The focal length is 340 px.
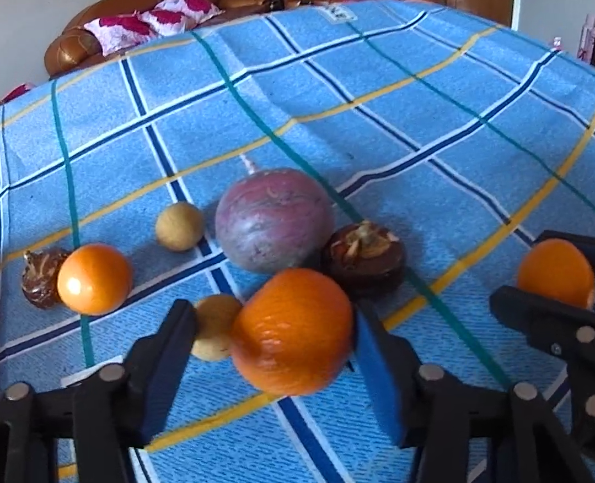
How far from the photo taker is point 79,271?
0.133 m

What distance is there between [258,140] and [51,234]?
167 mm

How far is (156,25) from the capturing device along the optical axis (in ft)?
6.117

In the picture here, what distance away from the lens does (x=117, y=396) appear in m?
0.065

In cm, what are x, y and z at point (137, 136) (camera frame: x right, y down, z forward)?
(-13.0, -8.5, 24.4)

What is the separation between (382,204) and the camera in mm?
183

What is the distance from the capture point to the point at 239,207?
0.134 m

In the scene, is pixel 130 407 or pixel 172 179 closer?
pixel 130 407

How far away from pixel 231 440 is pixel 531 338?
118 millimetres

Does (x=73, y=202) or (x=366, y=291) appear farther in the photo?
(x=73, y=202)

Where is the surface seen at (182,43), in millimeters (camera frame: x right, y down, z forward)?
(-110, -193, 274)

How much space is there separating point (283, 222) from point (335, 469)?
98mm

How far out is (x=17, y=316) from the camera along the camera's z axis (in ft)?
0.486

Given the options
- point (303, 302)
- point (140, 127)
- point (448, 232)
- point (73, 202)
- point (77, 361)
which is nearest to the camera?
point (303, 302)

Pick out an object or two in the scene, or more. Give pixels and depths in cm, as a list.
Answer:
- purple fruit (274, 220): 13.2 cm
- rough orange (293, 330): 10.1 cm
- mangosteen (365, 259): 14.1 cm
- tan fruit (213, 325): 11.5 cm

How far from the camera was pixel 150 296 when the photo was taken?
0.518ft

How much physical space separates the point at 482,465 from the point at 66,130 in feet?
1.162

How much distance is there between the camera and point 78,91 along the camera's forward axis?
0.776ft
